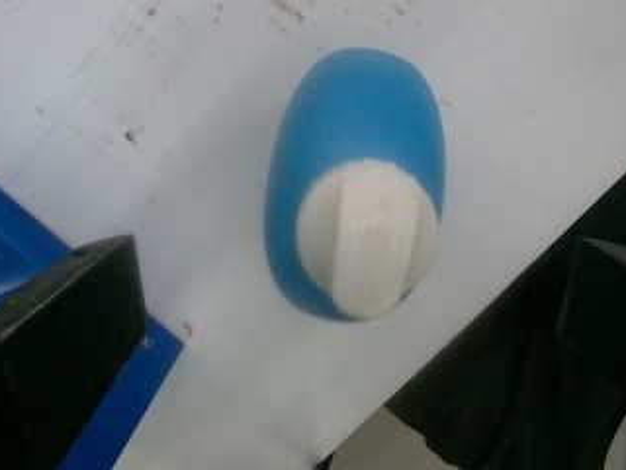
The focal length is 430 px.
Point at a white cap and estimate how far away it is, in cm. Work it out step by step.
Pixel: (368, 220)
Endpoints: (317, 283), (418, 182)
Span in pixels = sqrt((418 - 317)^2 + (283 - 182)^2) = 143 px
Actual span ≈ 3.2 cm
Depth = focal length * actual span / span in pixels = 430 * 3.2 / 143 = 9.6 cm
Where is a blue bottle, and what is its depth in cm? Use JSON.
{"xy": [357, 171], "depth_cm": 9.5}
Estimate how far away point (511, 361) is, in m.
0.437
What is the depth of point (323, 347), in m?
0.306
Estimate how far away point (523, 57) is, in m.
0.267
